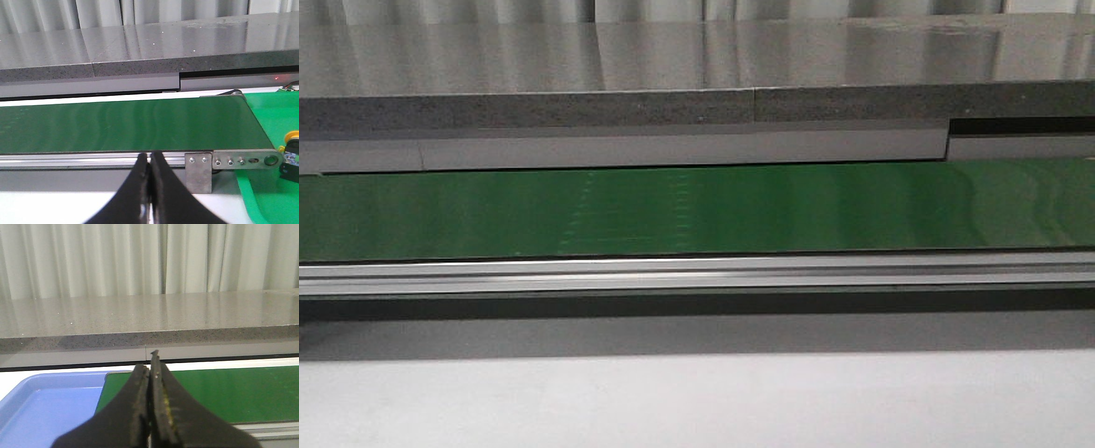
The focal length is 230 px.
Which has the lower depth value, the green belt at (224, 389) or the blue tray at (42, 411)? the green belt
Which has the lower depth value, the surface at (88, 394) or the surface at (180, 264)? the surface at (88, 394)
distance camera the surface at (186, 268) 115.3 cm
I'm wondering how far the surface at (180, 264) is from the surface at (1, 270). 85.8 cm
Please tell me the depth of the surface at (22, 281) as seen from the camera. 113.0 cm
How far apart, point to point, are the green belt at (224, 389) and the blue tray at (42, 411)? 33.9 cm
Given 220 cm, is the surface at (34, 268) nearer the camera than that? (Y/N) Y
